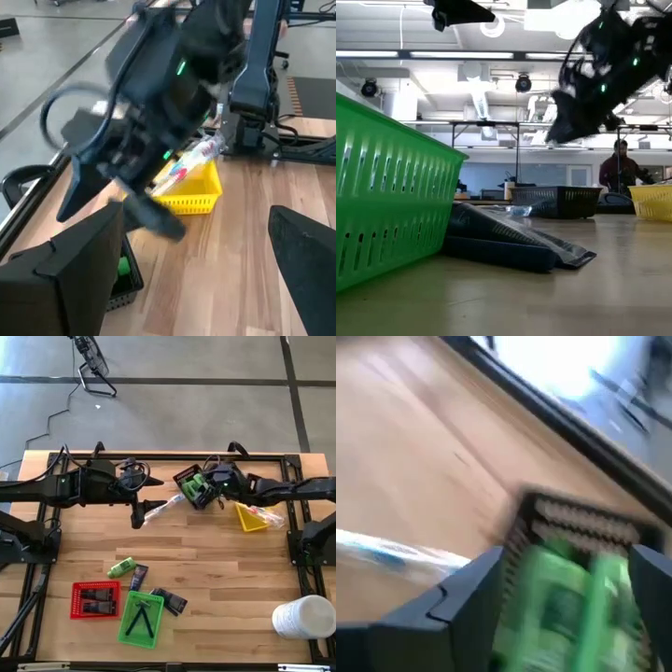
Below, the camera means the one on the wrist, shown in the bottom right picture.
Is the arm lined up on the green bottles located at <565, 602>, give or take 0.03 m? no
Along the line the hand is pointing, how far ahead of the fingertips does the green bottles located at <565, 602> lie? approximately 53 mm
